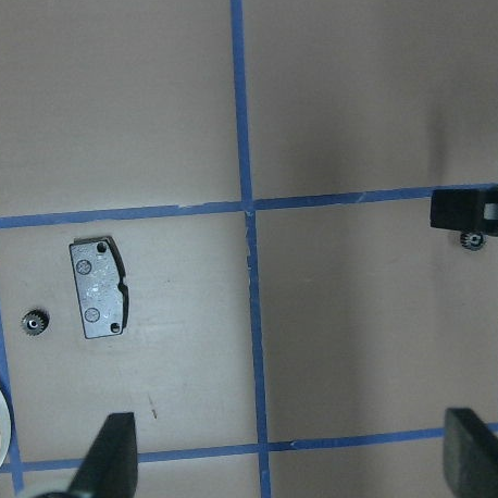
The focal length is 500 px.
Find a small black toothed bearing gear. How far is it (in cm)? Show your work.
Pixel: (35, 321)
Edges: (25, 331), (44, 312)
Span in pixels = √((44 − 25)² + (331 − 312)²) = 27 px
Physical span ≈ 2.4 cm
Depth = focal length × physical span ÷ span in pixels = 500 × 2.4 ÷ 27 = 44.4 cm
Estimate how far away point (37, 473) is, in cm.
49.1
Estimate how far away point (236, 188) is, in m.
0.456
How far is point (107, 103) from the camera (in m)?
0.440
